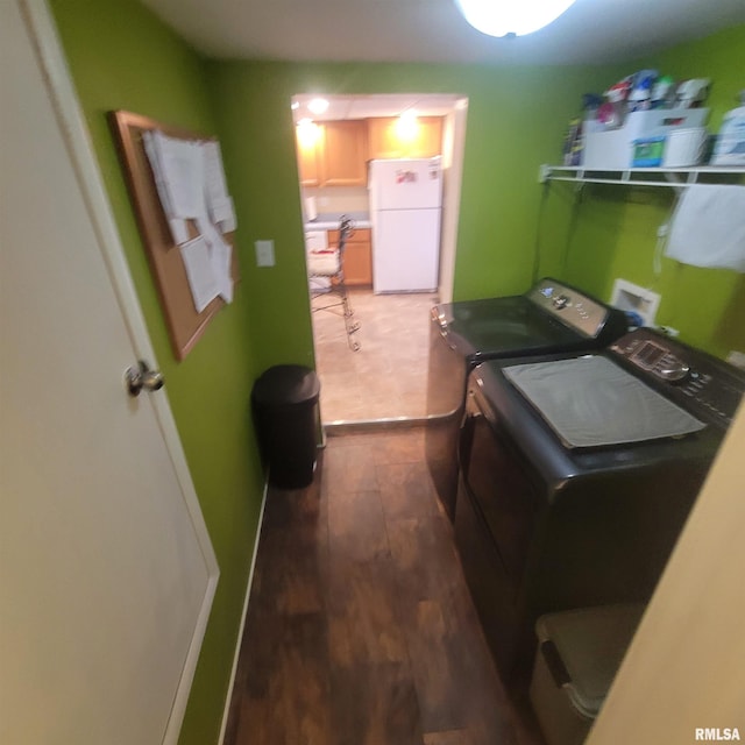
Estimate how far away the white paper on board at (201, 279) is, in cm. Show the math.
Endpoints: (191, 238), (209, 305)
True size ≈ 22.5 cm
Size in pixels = √((209 - 191)² + (305 - 238)²) = 69 px
Focal length ≈ 410 px
Depth = focal length × true size / size in pixels = 410 × 22.5 / 69 = 133.7 cm
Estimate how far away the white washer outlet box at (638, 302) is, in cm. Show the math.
Endpoints: (611, 293), (657, 311)
True size ≈ 22.3 cm
Size in pixels = √((657 - 611)² + (311 - 293)²) = 49 px
Depth = focal length × true size / size in pixels = 410 × 22.3 / 49 = 186.6 cm
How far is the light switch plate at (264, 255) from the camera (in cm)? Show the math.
Endpoints: (264, 239), (264, 267)
True size ≈ 13.7 cm
Size in pixels = 267 - 239 = 28 px
Depth = focal length × true size / size in pixels = 410 × 13.7 / 28 = 200.6 cm
